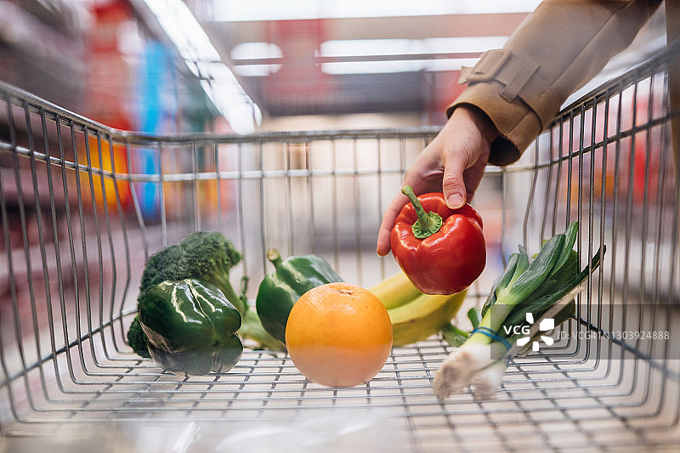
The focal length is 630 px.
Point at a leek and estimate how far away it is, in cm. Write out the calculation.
Pixel: (511, 315)
Endpoints: (439, 397), (577, 223)
Size in the image = sqrt((577 - 439)^2 + (397 - 223)^2) = 222 px
Real size ≈ 18.6 cm
Depth = focal length * real size / size in the image = 630 * 18.6 / 222 = 52.8 cm
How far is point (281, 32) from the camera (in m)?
0.514
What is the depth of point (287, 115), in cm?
54.4
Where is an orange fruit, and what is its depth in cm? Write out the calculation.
Pixel: (338, 335)
Endpoints: (287, 321), (391, 348)
Size in the image = sqrt((391 - 287)^2 + (348 - 321)^2) = 107 px
Real size ≈ 9.1 cm
Depth = focal length * real size / size in the image = 630 * 9.1 / 107 = 53.6 cm
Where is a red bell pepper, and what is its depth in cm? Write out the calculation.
Pixel: (439, 244)
Endpoints: (402, 189), (467, 286)
Size in the image = sqrt((467 - 402)^2 + (286 - 189)^2) = 117 px
Real size ≈ 11.2 cm
Depth = focal length * real size / size in the image = 630 * 11.2 / 117 = 60.3 cm
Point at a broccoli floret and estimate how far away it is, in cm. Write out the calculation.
Pixel: (205, 268)
Endpoints: (157, 251), (280, 345)
Size in the image = sqrt((280 - 157)^2 + (345 - 251)^2) = 155 px
Real size ≈ 17.0 cm
Depth = focal length * real size / size in the image = 630 * 17.0 / 155 = 69.1 cm
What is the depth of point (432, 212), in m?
0.630
